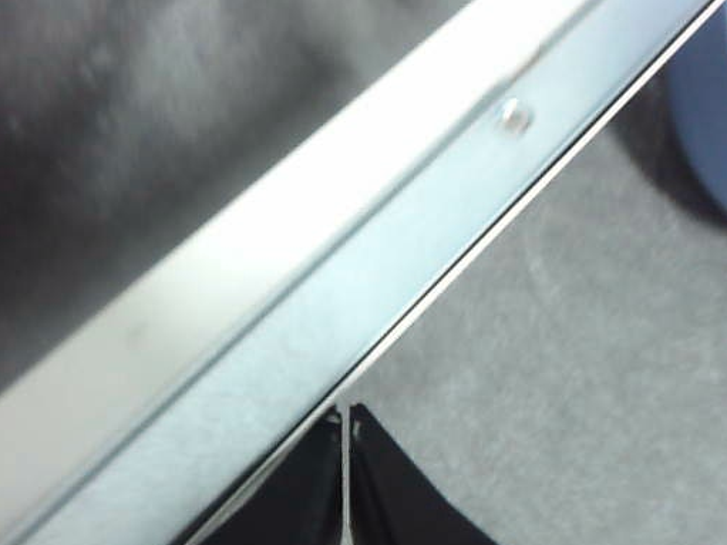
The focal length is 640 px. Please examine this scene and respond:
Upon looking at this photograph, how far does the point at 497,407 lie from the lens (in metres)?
0.210

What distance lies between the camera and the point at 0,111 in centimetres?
18.1

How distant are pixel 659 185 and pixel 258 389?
184 millimetres

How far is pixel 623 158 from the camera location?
0.802 ft

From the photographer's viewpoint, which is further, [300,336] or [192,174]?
[192,174]

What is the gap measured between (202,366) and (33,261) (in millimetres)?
72

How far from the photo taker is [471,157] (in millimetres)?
151

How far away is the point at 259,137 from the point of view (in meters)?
0.202

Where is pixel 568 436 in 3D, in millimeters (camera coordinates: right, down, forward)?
(67, 54, 215)

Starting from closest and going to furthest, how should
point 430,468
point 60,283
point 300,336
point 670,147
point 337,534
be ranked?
1. point 337,534
2. point 300,336
3. point 60,283
4. point 430,468
5. point 670,147

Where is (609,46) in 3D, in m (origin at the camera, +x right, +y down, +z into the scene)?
(0.060, -0.055, 0.160)

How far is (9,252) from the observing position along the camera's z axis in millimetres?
175

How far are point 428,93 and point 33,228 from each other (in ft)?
0.374

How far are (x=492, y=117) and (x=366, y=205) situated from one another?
1.47 inches

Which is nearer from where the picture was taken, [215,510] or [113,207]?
[215,510]

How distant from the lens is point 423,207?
147mm

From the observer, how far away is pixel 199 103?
0.652ft

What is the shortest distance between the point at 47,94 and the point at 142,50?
0.102 feet

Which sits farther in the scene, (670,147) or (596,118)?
(670,147)

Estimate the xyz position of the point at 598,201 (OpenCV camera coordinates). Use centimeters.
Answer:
(8.5, -2.6, 23.7)

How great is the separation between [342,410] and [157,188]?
0.086 m

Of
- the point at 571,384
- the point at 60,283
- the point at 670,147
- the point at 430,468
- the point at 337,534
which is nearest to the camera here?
the point at 337,534

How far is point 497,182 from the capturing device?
14.9 cm
